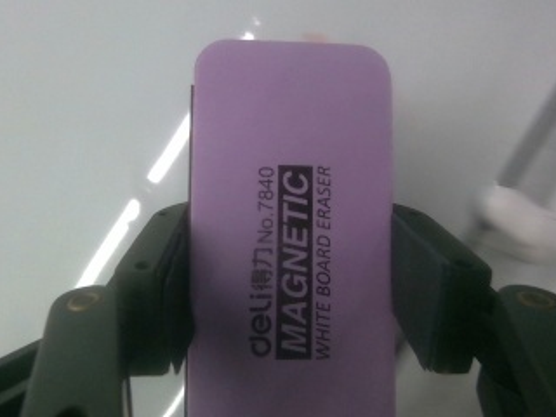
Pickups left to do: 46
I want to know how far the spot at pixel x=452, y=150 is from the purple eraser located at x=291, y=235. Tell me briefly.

Around 7.4 centimetres.

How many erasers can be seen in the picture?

One

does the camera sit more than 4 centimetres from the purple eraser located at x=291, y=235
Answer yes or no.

yes

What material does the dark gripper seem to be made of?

Plastic

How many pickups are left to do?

46 pickups

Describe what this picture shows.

A gripper holds a purple Deli magnetic white board eraser above a shiny, pale surface, with a blurry white object off to the right.

